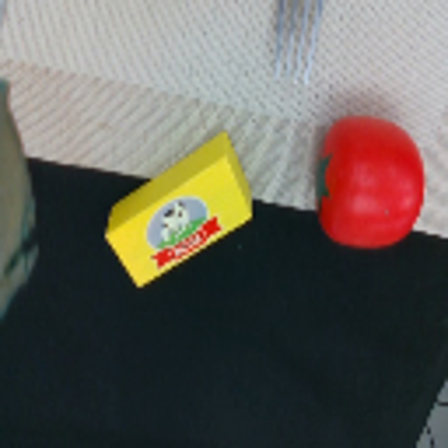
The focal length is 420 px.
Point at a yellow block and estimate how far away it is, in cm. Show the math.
Position in the image: (204, 197)
Edges: (118, 250), (239, 174)
Size in pixels = √((239 - 118)² + (250 - 174)²) = 143 px
Real size ≈ 8.2 cm
Distance from the camera = focal length × real size / size in pixels = 420 × 8.2 / 143 = 24.1 cm
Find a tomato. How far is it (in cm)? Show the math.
Position in the image: (372, 176)
Edges: (320, 182), (421, 182)
Size in pixels = 421 - 320 = 101 px
Real size ≈ 5.1 cm
Distance from the camera = focal length × real size / size in pixels = 420 × 5.1 / 101 = 21.2 cm
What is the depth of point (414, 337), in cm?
31.7
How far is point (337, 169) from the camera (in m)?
0.22
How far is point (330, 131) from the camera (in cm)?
23.5
